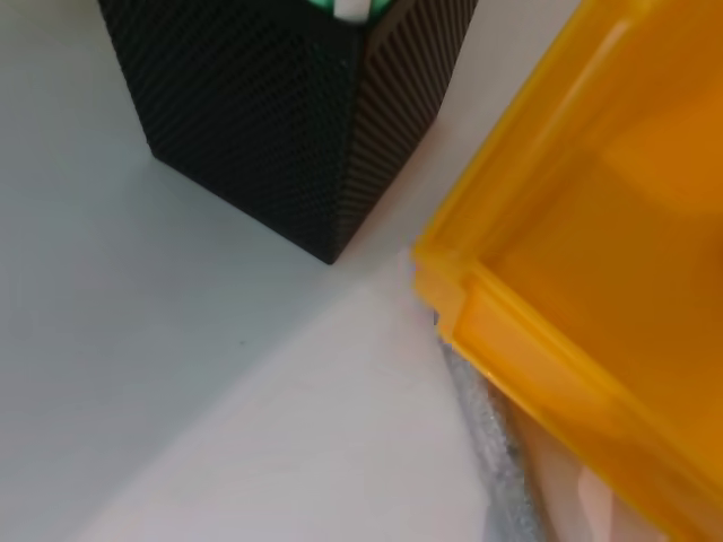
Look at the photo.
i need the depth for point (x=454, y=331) 17.8 centimeters
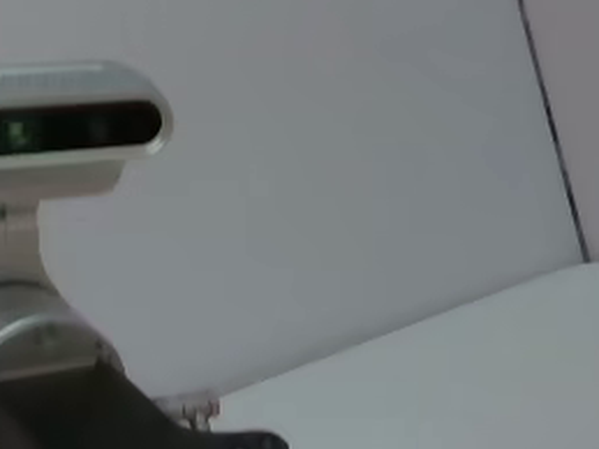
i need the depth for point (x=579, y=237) 104.5 centimeters
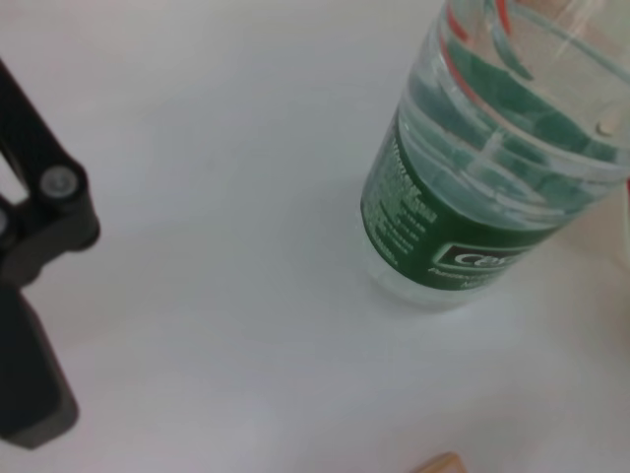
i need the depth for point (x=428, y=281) 19.5 centimeters
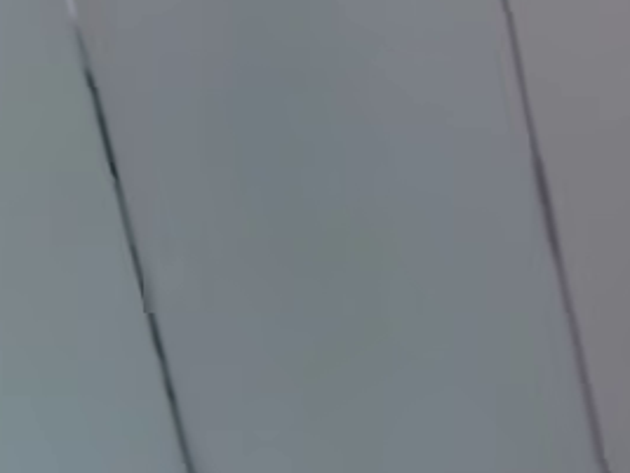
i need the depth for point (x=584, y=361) 72.7 centimeters
